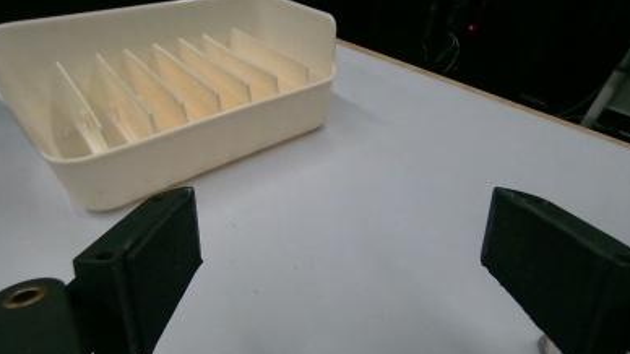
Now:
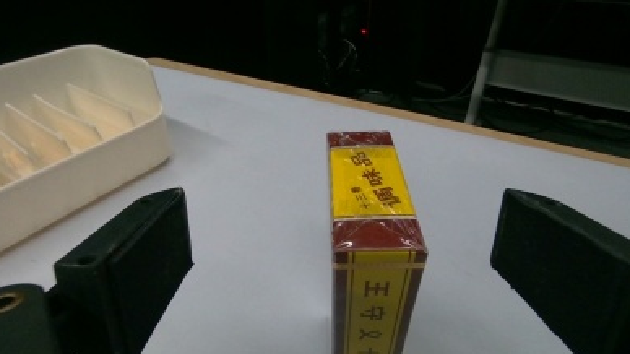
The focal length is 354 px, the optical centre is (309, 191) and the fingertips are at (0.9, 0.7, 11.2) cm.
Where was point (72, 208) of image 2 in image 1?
[235, 156]
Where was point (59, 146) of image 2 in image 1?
[237, 91]
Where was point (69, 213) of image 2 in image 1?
[231, 160]
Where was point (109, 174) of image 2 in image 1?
[275, 129]
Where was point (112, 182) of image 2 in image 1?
[274, 138]
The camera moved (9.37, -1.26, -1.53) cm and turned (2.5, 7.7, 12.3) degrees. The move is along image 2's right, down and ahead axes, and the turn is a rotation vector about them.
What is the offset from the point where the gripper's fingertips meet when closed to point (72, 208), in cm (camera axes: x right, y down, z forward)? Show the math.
In image 1: (235, 156)
Lens distortion: small
Without the rotation = (235, 156) rotated by (-2.5, -7.7, -12.3) degrees = (180, 193)
Parallax in x = 180 − 72 = 108 px
Pixels from centre = 180 − 309 = -129 px
Depth = (focal length × move right − pixels from centre × move ahead) ÷ parallax = (354 × 9.37 − (-129) × (-1.53)) ÷ 108 = (3316.98 − 197.37) ÷ 108 = 3119.61 ÷ 108 = 28.9 cm
Right of the camera ≈ -19.6 cm
Down from the camera ≈ 1.4 cm
From the fingertips = (right, down, depth) − fingertips = (-19.6, 1.4, 28.9) − (0.9, 0.7, 11.2) = (-20.5, 0.7, 17.7) cm
If I closed now, would that point be between the fingertips? no
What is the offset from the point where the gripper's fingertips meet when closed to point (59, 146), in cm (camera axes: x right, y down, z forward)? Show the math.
In image 1: (237, 91)
Lens distortion: small
Without the rotation = (237, 91) rotated by (-2.5, -7.7, -12.3) degrees = (168, 127)
Parallax in x = 168 − 59 = 109 px
Pixels from centre = 168 − 309 = -141 px
Depth = (focal length × move right − pixels from centre × move ahead) ÷ parallax = (354 × 9.37 − (-141) × (-1.53)) ÷ 109 = (3316.98 − 215.73) ÷ 109 = 3101.25 ÷ 109 = 28.5 cm
Right of the camera ≈ -20.4 cm
Down from the camera ≈ -3.6 cm
From the fingertips = (right, down, depth) − fingertips = (-20.4, -3.6, 28.5) − (0.9, 0.7, 11.2) = (-21.3, -4.3, 17.3) cm
If I closed now, would that point be between the fingertips? no
